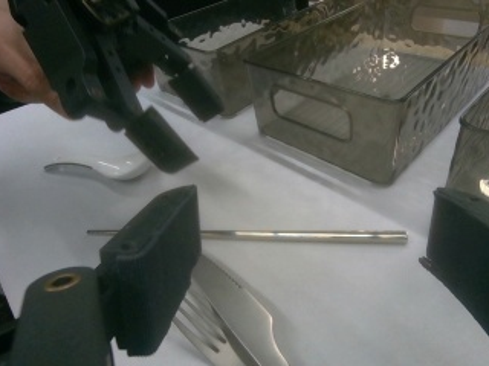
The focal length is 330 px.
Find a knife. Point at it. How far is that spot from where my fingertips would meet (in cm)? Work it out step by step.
Where the fingertips would meet: at (310, 202), depth ≈ 11.2 cm
Knife: at (246, 317), depth ≈ 17.9 cm
Forward = object depth - fingertip depth = 17.9 - 11.2 = 6.7 cm
Right of the fingertips ≈ -2.9 cm
Down from the fingertips ≈ 6.7 cm
Distance = sqrt(forward^2 + right^2 + down^2) = sqrt(6.7^2 + (-2.9)^2 + 6.7^2) = 9.9 cm
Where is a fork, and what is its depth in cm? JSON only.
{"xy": [197, 321], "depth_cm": 19.7}
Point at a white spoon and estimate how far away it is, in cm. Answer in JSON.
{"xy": [123, 168], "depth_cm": 30.9}
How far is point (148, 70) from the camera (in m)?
0.241
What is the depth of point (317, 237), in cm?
23.4
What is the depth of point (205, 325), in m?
0.194
